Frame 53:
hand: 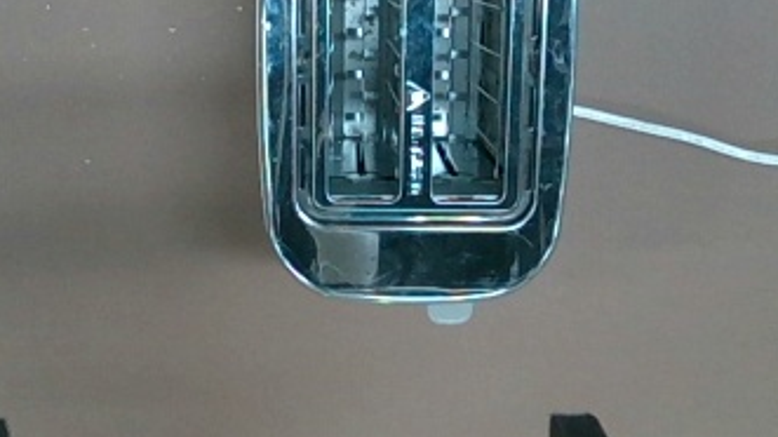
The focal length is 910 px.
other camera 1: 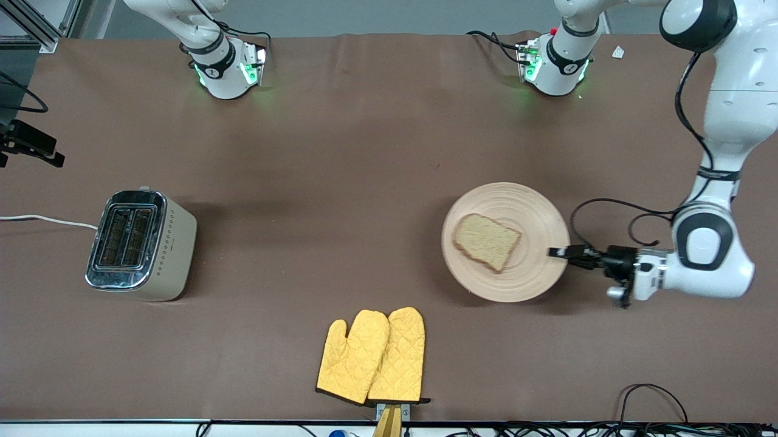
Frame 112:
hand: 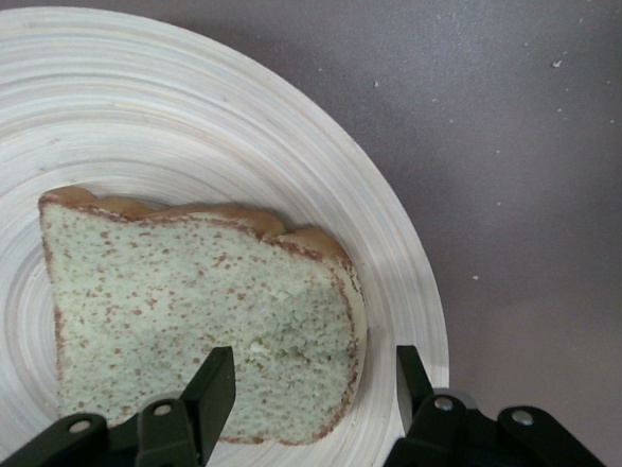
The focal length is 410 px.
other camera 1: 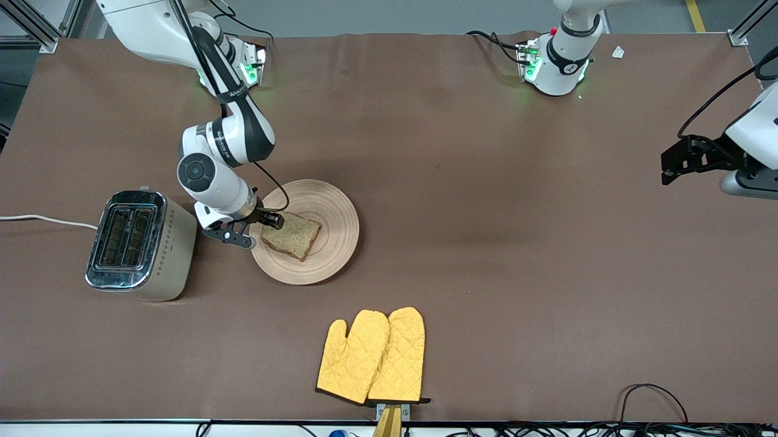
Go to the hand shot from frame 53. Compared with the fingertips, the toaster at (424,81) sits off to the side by 5.3 cm to the right.
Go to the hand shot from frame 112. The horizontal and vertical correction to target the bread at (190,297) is 5.4 cm to the left and 2.3 cm up.
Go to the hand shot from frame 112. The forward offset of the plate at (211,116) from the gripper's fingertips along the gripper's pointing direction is 0.9 cm.
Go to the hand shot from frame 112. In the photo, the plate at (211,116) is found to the left of the gripper.
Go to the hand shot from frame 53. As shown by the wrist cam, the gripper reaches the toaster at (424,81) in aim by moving up.
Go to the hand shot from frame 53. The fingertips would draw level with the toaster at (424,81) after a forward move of 28.2 cm.
